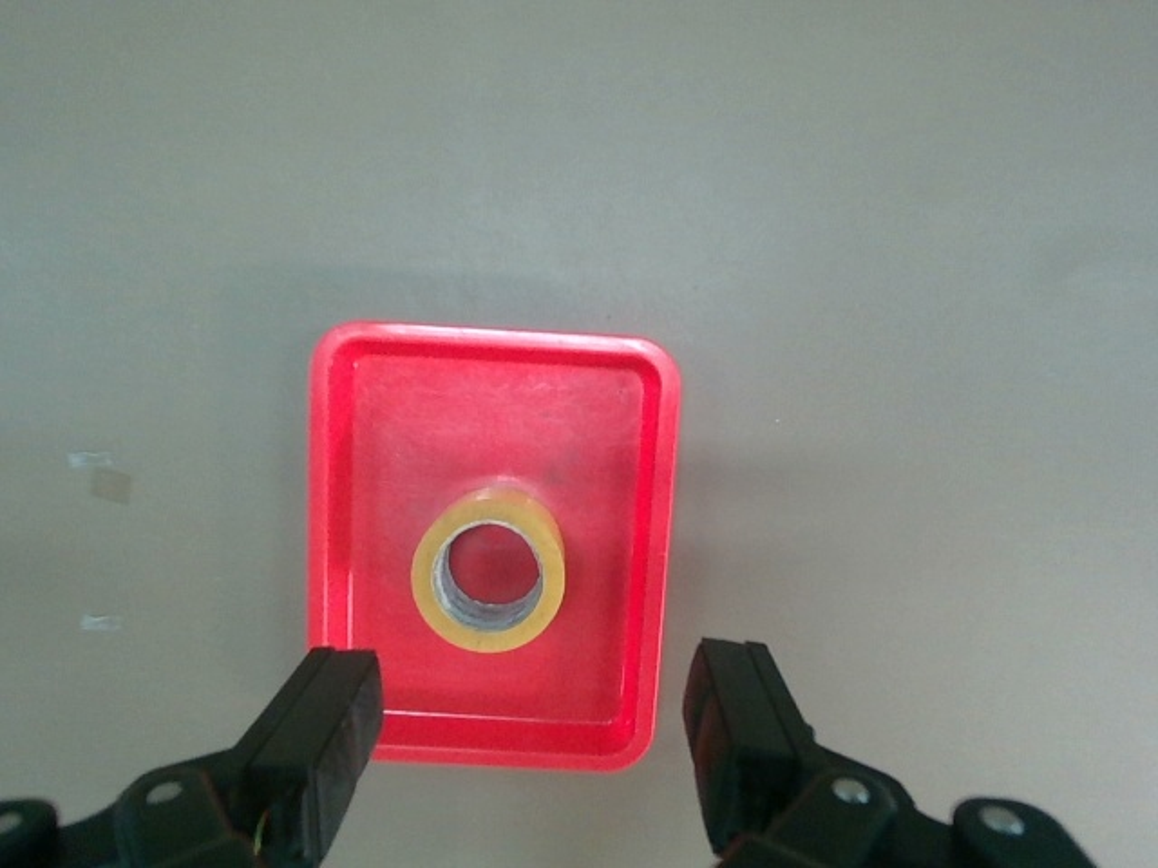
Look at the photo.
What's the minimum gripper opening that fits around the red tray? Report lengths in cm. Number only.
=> 26.5
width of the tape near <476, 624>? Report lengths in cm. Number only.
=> 10.5
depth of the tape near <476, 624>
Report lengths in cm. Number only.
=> 51.2
